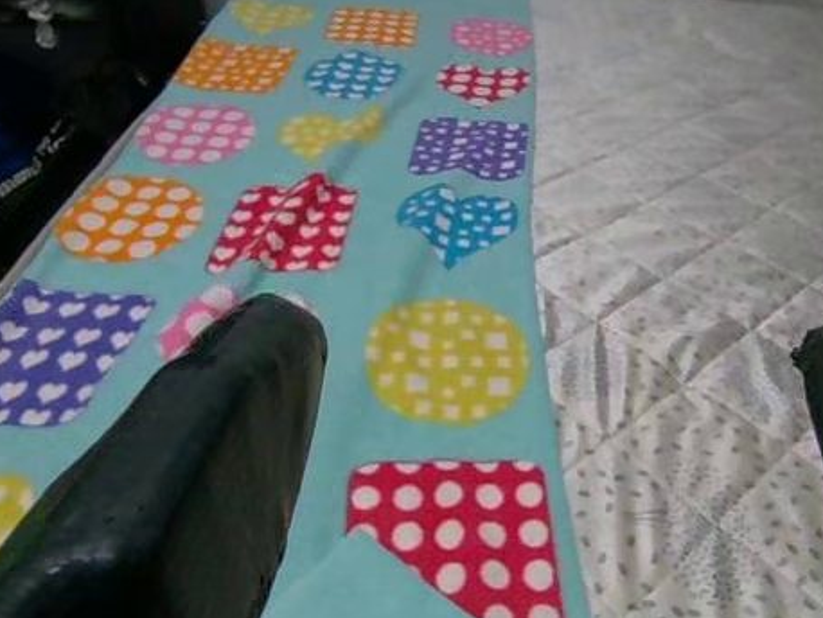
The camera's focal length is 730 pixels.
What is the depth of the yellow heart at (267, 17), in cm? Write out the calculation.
True size ≈ 10.6 cm
Opposite edges: (233, 12), (304, 24)
Size in the image = √((304 − 233)² + (24 − 12)²) = 72 px
Distance from the camera = focal length × true size / size in the image = 730 × 10.6 / 72 = 107.5 cm
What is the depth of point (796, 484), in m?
0.53
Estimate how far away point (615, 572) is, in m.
0.47
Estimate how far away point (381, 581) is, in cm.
44.3
